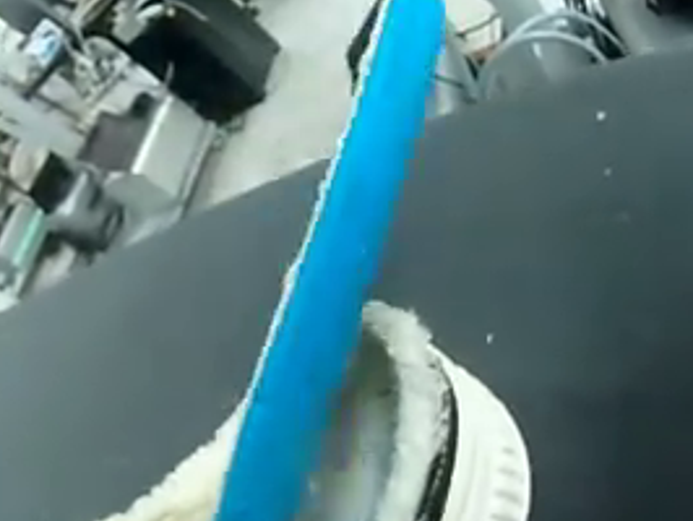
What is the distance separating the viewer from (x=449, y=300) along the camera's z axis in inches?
7.67

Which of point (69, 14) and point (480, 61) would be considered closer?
point (480, 61)

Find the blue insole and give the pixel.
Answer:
(300, 376)

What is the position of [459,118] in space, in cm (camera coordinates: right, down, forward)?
(5.4, -6.5, 24.5)

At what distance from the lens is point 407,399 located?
13.3 cm

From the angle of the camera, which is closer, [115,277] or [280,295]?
[280,295]

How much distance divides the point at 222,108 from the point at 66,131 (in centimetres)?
63.3

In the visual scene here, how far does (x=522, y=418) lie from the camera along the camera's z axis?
155 mm

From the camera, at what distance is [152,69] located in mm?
2009

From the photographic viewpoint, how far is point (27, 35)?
6.412 feet

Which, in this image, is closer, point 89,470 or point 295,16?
point 89,470

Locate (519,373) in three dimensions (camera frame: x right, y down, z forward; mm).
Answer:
(55, 32, 164)

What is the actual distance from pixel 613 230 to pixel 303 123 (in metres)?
1.740

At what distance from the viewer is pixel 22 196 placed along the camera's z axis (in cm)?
287.9

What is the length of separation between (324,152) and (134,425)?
4.806 ft

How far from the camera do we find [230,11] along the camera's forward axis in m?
2.121

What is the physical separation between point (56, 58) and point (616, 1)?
6.806 ft

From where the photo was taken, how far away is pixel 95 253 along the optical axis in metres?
2.164
